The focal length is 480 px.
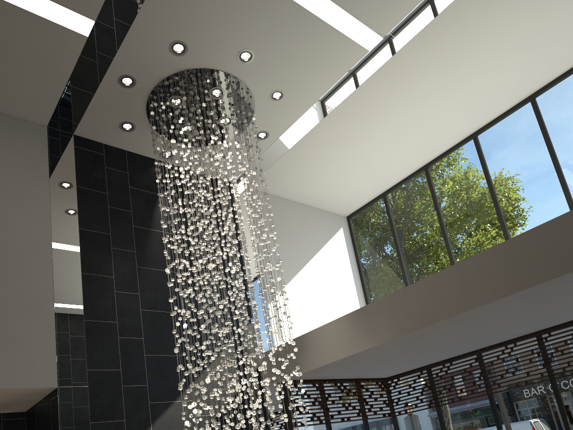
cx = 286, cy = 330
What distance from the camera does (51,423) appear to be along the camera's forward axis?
4.94m

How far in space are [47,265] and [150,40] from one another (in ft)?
8.31

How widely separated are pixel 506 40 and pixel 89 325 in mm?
5766

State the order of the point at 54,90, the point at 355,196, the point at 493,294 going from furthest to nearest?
the point at 355,196, the point at 54,90, the point at 493,294

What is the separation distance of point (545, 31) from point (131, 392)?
628 centimetres

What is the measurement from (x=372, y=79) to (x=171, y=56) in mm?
2391

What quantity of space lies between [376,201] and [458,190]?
158 centimetres

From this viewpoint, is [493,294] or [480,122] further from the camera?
[480,122]

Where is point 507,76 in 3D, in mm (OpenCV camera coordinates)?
(2831, -3263, 6188)

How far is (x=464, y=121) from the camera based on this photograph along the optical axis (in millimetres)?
6925

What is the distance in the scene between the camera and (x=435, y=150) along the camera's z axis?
7.52 meters

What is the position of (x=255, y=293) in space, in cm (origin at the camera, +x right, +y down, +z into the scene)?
(-45, -55, 700)

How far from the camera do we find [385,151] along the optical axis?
731cm

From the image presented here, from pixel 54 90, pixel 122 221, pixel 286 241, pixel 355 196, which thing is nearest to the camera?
pixel 54 90

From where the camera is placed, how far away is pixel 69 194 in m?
5.61

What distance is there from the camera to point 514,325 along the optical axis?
5706 millimetres

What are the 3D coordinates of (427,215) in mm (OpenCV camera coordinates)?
(2281, -1867, 7789)

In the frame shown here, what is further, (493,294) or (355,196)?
(355,196)

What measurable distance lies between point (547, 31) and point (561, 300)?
323cm

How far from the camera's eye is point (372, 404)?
25.3ft

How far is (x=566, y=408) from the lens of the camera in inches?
241

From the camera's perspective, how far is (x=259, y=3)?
4651 mm
